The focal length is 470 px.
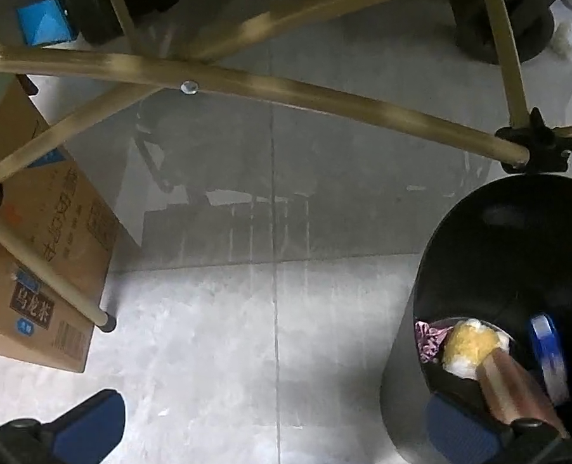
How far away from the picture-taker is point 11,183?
38.6 cm

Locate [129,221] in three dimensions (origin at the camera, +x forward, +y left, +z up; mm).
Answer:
(634, 218, 17)

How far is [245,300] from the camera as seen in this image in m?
0.56

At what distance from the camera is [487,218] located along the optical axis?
1.086 ft

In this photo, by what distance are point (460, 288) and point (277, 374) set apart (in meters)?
0.23

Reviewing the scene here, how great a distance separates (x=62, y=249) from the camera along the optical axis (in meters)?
0.48

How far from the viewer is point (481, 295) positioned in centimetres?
43.8

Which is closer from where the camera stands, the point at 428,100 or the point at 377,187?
the point at 377,187

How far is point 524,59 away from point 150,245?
666 millimetres

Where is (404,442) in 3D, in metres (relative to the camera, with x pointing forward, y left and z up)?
(0.411, -0.115, -0.199)

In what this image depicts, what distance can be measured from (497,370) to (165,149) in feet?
1.77

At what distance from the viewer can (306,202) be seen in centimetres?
62.2

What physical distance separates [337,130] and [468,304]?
13.01 inches

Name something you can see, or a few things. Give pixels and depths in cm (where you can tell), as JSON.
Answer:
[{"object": "blue handkerchief pack", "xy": [548, 355]}, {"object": "black round trash bin", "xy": [534, 247], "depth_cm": 36.3}]

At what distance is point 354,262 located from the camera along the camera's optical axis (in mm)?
574

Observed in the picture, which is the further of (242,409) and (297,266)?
(297,266)

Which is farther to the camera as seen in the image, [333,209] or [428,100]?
[428,100]

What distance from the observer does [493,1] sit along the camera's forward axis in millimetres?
284
